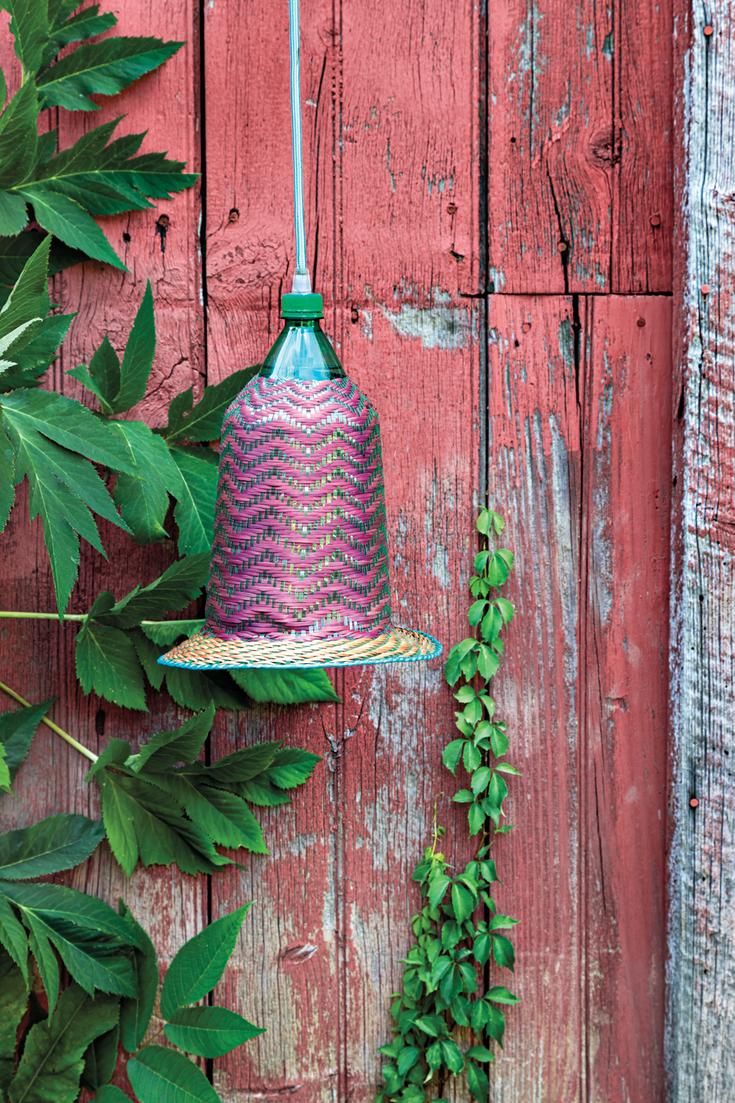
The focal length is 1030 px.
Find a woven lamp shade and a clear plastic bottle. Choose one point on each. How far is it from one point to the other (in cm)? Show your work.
Woven lamp shade: pixel (299, 536), depth ≈ 72.0 cm
Clear plastic bottle: pixel (302, 343), depth ≈ 75.1 cm
Gap in the image plane ≈ 14.1 cm
Depth gap = 75.1 − 72.0 = 3.1 cm
Straight-line distance = √(gap in the image plane² + depth gap²) = √(14.1² + 3.1²) = 14.4 cm
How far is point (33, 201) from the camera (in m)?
0.895
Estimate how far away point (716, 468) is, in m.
0.915
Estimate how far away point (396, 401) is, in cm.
96.0
